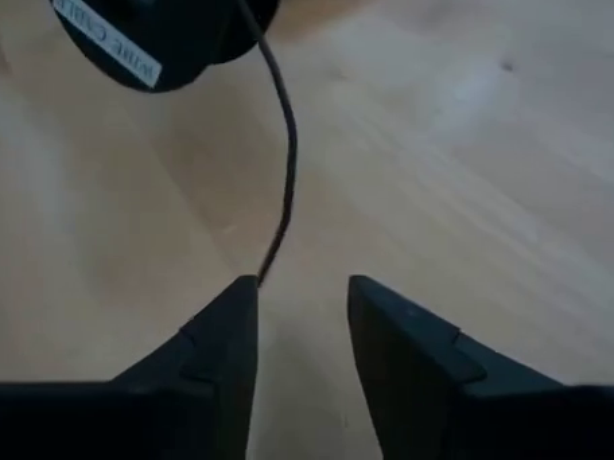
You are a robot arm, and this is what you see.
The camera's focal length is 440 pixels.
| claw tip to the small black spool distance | 8.6 centimeters |
